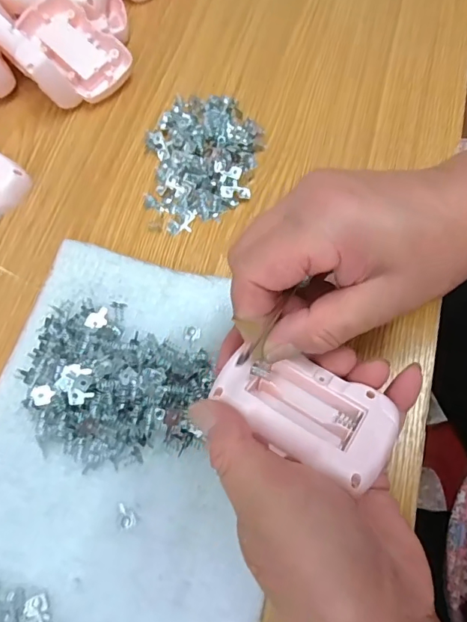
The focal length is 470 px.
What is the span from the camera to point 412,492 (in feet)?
0.835

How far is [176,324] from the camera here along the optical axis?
308 millimetres

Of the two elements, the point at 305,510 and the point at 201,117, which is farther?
the point at 201,117

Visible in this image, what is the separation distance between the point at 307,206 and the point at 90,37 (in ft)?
1.027

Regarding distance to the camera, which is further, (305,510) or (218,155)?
(218,155)

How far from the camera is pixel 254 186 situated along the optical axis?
1.163 feet

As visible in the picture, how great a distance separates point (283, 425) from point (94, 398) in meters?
0.122

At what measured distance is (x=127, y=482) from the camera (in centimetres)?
27.6

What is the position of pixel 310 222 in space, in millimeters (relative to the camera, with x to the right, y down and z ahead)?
(32, -36, 186)

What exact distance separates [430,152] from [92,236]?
0.264 meters

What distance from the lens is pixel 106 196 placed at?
366 mm

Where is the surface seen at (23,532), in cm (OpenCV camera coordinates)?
(-11.2, 12.0, 27.4)

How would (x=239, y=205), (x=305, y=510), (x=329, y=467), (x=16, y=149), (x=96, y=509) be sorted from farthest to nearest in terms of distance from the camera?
(x=16, y=149) → (x=239, y=205) → (x=96, y=509) → (x=329, y=467) → (x=305, y=510)

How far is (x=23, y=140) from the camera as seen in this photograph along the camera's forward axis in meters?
0.392

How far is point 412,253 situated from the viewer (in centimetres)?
18.9

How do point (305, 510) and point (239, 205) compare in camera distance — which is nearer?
point (305, 510)

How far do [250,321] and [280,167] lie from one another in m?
0.190

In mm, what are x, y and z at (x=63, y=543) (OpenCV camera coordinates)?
(-90, 125, 269)

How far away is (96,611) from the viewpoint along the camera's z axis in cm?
25.4

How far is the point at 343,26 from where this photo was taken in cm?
39.7

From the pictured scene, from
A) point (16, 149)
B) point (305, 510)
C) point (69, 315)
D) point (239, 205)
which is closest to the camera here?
point (305, 510)

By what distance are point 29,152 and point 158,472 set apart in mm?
268

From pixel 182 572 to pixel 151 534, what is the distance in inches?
1.00
